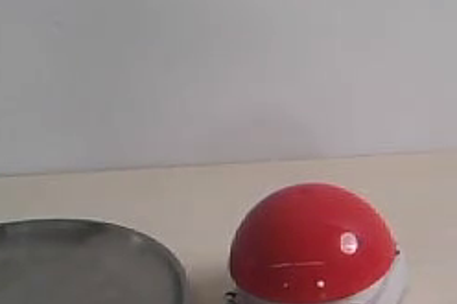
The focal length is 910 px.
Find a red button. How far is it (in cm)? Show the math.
Location: (314, 242)
Endpoints: (233, 243), (393, 243)
Span in the image = 393 - 233 = 160 px
Real span ≈ 8.6 cm
Depth = focal length · real span / span in the image = 910 · 8.6 / 160 = 48.9 cm
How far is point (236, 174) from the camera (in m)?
0.712
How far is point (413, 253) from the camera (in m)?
0.563
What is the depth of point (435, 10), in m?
0.651
